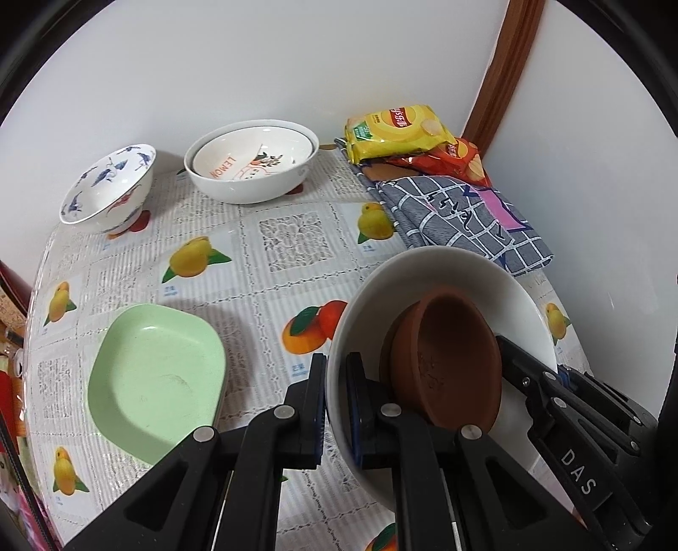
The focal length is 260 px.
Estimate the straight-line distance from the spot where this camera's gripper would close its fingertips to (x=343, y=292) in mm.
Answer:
161

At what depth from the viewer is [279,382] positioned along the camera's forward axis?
230mm

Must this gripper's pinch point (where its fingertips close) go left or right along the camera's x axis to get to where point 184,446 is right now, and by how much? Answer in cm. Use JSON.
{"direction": "left", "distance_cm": 4.2}

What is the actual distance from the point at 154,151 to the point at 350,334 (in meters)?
0.389

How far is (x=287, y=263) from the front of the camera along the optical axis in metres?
0.297

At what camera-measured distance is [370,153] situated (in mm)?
378

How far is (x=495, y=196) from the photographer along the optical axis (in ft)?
1.234

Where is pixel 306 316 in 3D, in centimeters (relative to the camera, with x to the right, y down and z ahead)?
(-3.0, 2.3, 26.8)

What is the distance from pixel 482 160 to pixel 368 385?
0.705m

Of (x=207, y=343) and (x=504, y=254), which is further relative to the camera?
(x=504, y=254)

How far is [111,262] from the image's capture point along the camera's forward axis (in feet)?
0.859

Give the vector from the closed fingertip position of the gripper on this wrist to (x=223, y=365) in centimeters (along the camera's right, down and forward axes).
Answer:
(-9.0, 2.2, 6.2)

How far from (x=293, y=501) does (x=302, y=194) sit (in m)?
0.379

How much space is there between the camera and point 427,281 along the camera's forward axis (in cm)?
12.3

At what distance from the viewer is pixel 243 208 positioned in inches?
13.20

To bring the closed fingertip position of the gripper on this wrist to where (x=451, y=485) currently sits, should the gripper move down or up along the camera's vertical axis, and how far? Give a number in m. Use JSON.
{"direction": "down", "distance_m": 0.024}

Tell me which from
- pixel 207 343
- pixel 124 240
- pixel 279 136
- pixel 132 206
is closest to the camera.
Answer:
pixel 207 343

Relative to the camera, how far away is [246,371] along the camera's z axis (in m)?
0.231

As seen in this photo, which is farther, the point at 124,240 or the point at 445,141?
the point at 445,141

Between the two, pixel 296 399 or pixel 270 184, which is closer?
pixel 296 399

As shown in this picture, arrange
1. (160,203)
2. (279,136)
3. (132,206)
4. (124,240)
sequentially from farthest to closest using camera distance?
(279,136), (160,203), (124,240), (132,206)

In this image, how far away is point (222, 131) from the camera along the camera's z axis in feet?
1.116

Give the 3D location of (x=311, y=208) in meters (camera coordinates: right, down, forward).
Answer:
(-0.032, -0.117, 0.340)

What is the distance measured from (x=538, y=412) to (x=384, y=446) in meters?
0.078

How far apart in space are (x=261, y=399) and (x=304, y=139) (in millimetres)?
360

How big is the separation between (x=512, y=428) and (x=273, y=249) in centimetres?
29.3

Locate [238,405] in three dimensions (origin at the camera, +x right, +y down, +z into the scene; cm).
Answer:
(-8.9, 10.2, 21.3)
